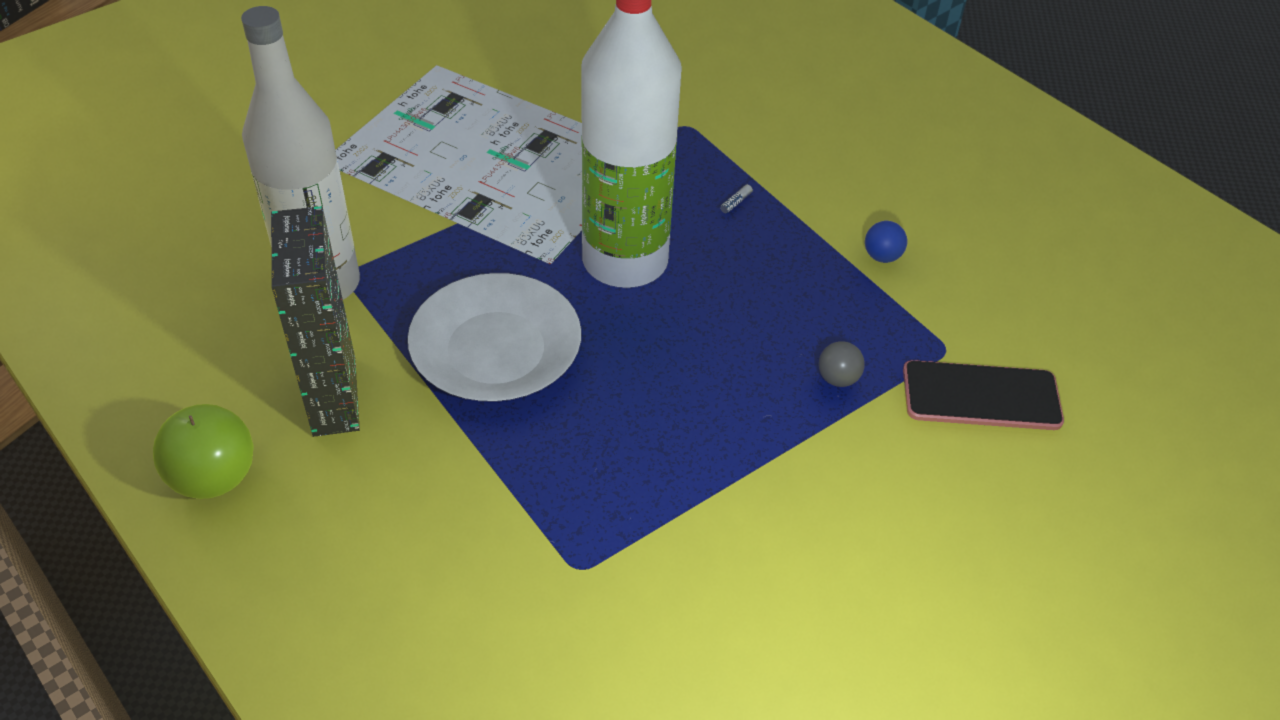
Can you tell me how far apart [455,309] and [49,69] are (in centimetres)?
63.6

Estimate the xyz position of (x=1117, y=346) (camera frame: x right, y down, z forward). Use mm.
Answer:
(465, -13, 1198)

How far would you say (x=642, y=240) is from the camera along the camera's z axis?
1.183m

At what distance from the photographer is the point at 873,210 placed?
1317 mm

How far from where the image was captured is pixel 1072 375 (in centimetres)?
117.1

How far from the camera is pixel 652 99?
3.476ft

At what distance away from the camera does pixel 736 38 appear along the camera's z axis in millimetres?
1518

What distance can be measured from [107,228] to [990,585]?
3.044 feet

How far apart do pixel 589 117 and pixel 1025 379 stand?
0.473m

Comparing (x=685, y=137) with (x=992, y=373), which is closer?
(x=992, y=373)

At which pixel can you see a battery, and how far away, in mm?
(736,198), 1306 mm

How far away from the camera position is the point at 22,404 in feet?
7.099

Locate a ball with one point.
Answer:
(886, 241)

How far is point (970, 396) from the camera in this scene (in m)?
1.138

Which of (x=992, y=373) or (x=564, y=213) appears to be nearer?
(x=992, y=373)

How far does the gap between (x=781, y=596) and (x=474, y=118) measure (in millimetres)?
681

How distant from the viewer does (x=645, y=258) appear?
1.204 m

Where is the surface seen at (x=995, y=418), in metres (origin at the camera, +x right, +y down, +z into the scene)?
(0.324, 0.053, 1.122)
